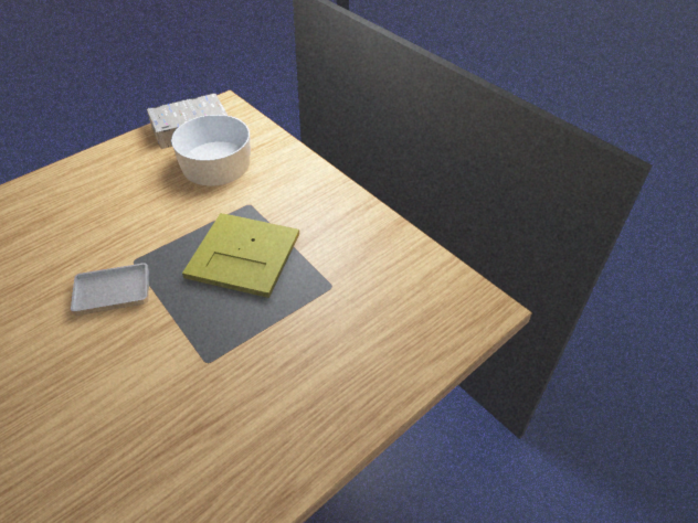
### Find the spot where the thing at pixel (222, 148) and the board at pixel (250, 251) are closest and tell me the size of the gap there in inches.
3.8 inches

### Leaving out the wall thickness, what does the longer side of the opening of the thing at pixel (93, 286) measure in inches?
4.5 inches

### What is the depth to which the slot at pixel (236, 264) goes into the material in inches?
0.2 inches

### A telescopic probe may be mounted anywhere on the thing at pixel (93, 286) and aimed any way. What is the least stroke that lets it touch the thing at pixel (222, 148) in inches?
9.1 inches

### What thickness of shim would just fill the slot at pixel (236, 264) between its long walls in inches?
1.5 inches

